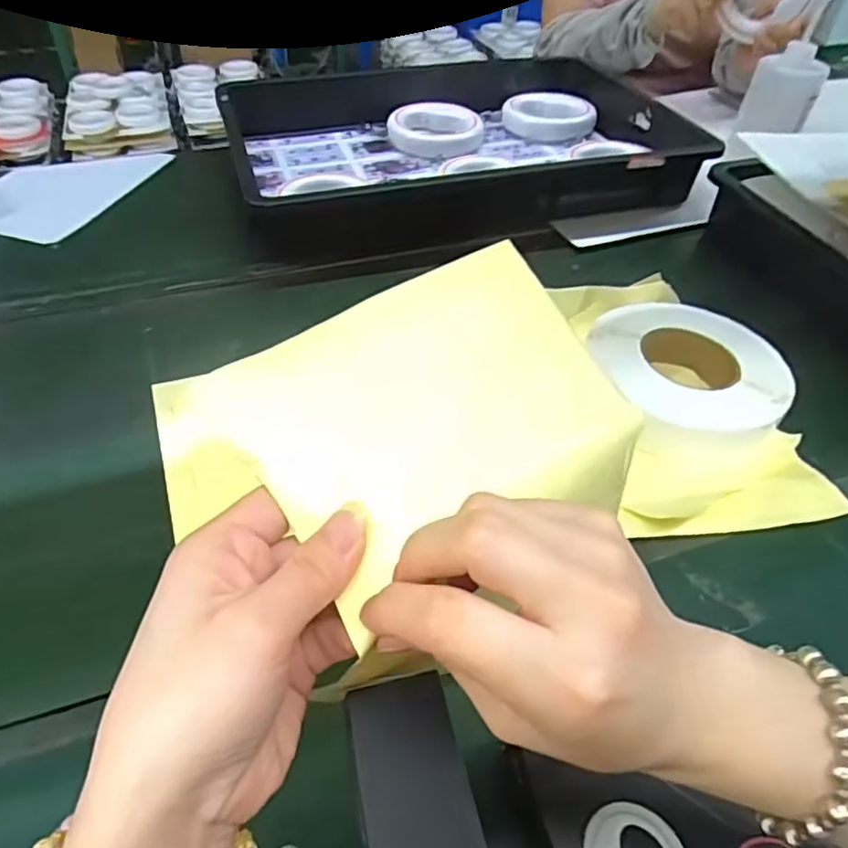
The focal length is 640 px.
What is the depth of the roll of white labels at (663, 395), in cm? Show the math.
Endpoints: (587, 348), (794, 378)
Actual size ≈ 18.1 cm
Apparent size = √((794 - 587)² + (378 - 348)²) = 209 px
Depth = focal length · actual size / apparent size = 640 · 18.1 / 209 = 55.4 cm
